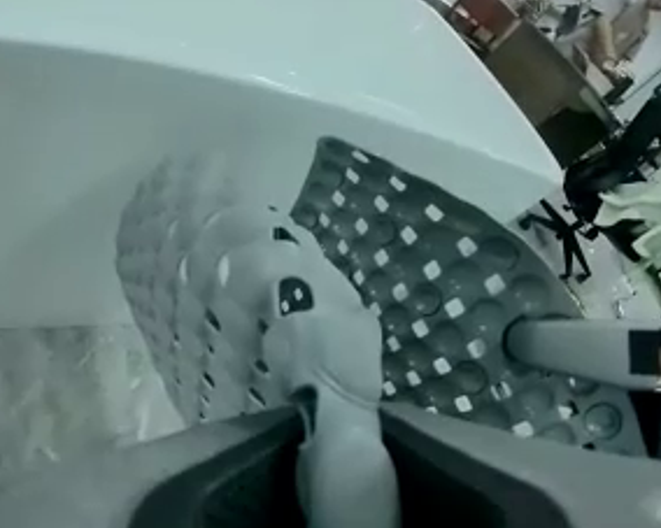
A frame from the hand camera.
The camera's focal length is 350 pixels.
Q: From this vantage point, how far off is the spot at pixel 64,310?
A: 49.5 cm
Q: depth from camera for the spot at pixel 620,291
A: 235.4 cm
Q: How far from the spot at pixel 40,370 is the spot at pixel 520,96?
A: 188.3 cm
